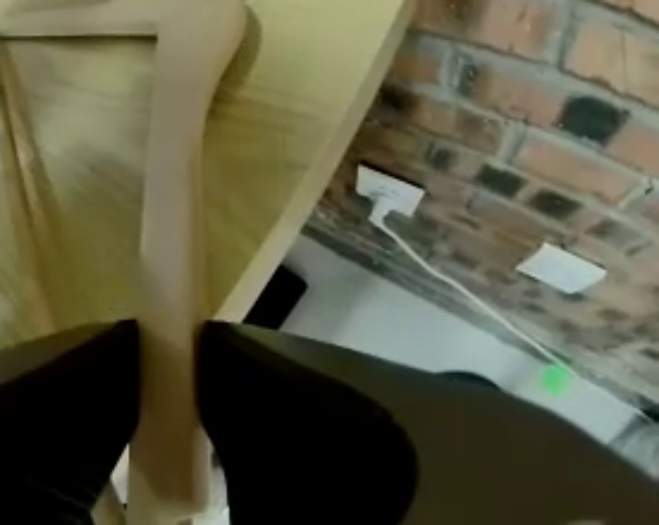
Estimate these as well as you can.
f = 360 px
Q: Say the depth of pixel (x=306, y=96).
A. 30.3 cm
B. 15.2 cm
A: B
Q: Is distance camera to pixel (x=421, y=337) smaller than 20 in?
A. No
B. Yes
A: A
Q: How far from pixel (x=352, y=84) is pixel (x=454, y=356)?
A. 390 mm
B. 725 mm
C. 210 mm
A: B
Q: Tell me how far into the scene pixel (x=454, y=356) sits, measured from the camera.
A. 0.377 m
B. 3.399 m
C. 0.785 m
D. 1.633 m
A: C
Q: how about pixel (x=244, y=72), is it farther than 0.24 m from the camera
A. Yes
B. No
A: B
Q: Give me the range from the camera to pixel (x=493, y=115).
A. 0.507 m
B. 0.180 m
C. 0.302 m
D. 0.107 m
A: C
